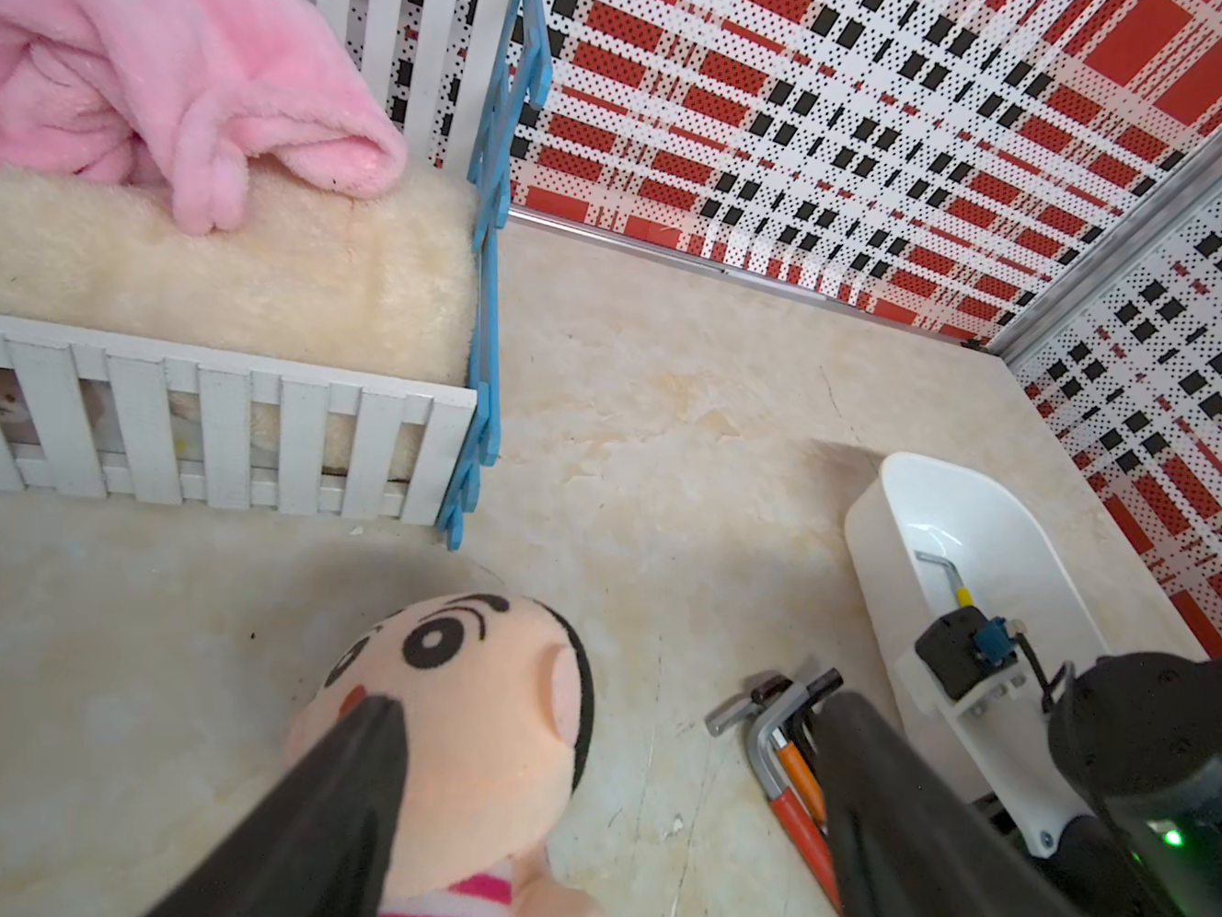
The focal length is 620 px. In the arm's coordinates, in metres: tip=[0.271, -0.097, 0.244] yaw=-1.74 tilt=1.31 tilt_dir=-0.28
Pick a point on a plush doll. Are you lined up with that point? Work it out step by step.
Plush doll: at (481, 660)
Where the gripper would land, going straight down: (416, 905)
Offset right in the image ≈ 0.004 m
Offset up in the image ≈ 0.060 m
Image right, in the arm's axes = (cos(yaw), sin(yaw)) = (cos(-1.74), sin(-1.74)) = (-0.168, -0.986)
Image up, in the arm's axes = (-sin(yaw), cos(yaw)) = (0.986, -0.168)
Move = offset right × image right + offset up × image up = 0.004 × (-0.168, -0.986) + 0.060 × (0.986, -0.168) = (0.058, -0.014) m
Goal = tip + move = (0.271, -0.097) + (0.058, -0.014) = (0.329, -0.111) m
Distance to move = √(0.058² + (-0.014)²) = 0.060 m
Lined up (within 0.02 m)? 0.060 ≥ 0.02, so no
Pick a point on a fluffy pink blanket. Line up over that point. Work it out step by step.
Fluffy pink blanket: at (126, 62)
Where the gripper would land, going straight down: (416, 905)
Offset right in the image ≈ -0.183 m
Offset up in the image ≈ 0.224 m
Image right, in the arm's axes = (cos(yaw), sin(yaw)) = (cos(-1.74), sin(-1.74)) = (-0.168, -0.986)
Image up, in the arm's axes = (-sin(yaw), cos(yaw)) = (0.986, -0.168)
Move = offset right × image right + offset up × image up = -0.183 × (-0.168, -0.986) + 0.224 × (0.986, -0.168) = (0.252, 0.143) m
Goal = tip + move = (0.271, -0.097) + (0.252, 0.143) = (0.523, 0.046) m
Distance to move = √(0.252² + 0.143²) = 0.290 m
Already lined up (within 0.02 m)? 0.290 ≥ 0.02, so no
